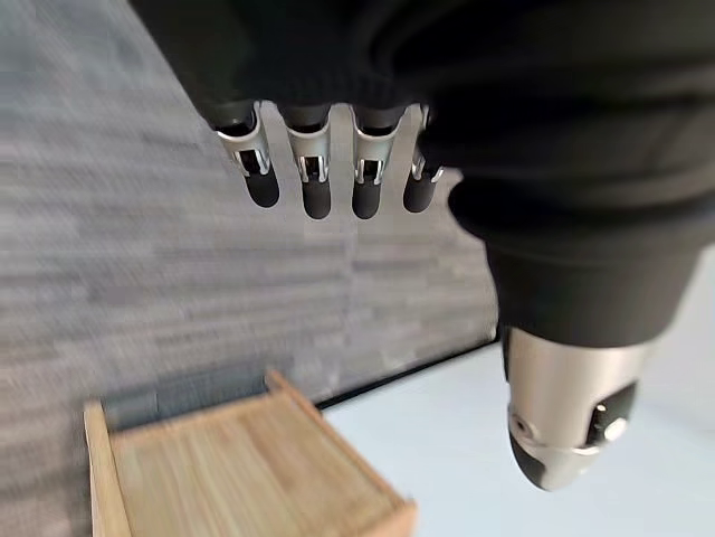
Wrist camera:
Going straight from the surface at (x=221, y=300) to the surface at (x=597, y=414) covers 693 millimetres.
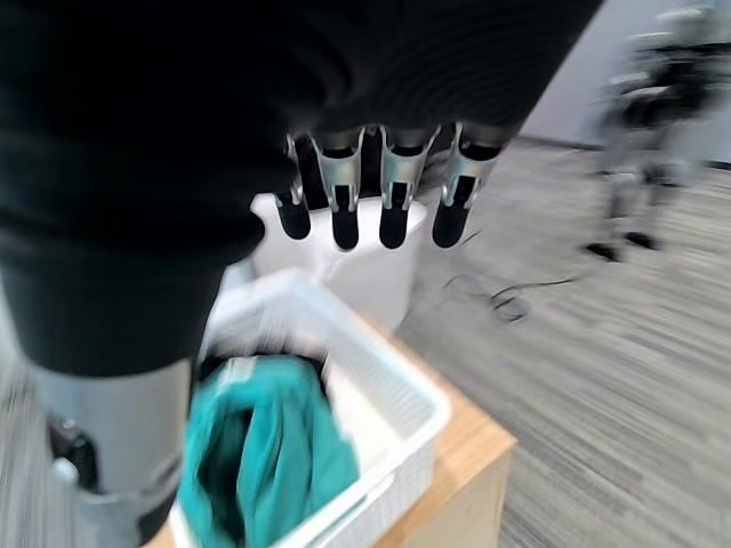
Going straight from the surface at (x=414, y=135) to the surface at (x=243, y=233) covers 89 millimetres.
